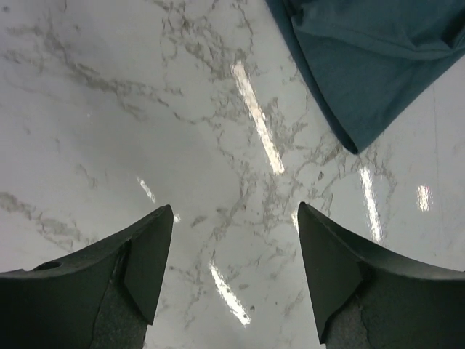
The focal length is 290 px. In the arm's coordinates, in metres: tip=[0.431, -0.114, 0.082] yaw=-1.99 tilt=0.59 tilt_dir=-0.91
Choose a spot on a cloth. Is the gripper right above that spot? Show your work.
Cloth: at (367, 54)
Going straight down, the gripper lands at: (206, 168)
Error right in the picture ≈ 0.127 m
Error up in the picture ≈ 0.079 m
Picture right, in the arm's axes = (cos(yaw), sin(yaw)) = (cos(-1.99), sin(-1.99)) = (-0.407, -0.913)
Picture up, in the arm's axes = (-sin(yaw), cos(yaw)) = (0.913, -0.407)
Move = error right × picture right + error up × picture up = 0.127 × (-0.407, -0.913) + 0.079 × (0.913, -0.407) = (0.020, -0.148) m
New position = tip + move = (0.431, -0.114) + (0.020, -0.148) = (0.451, -0.262) m
Length of the move = √(0.020² + (-0.148)²) = 0.149 m
Lined up (within 0.02 m)? 0.149 ≥ 0.02, so no
